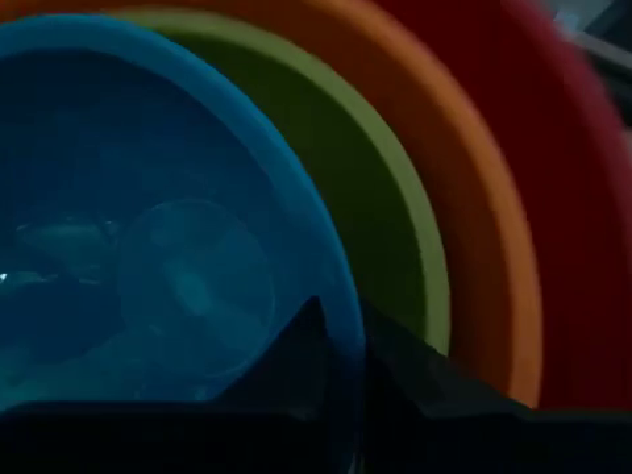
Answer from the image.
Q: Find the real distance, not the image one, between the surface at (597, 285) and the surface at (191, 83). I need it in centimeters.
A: 11.0 centimeters
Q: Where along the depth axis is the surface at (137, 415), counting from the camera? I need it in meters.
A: 0.034 meters
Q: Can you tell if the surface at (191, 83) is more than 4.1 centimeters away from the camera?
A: Yes
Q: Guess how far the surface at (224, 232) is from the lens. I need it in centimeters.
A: 12.7 centimeters
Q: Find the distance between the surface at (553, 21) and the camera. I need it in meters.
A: 0.122 meters
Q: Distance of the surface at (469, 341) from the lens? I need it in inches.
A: 4.8 inches
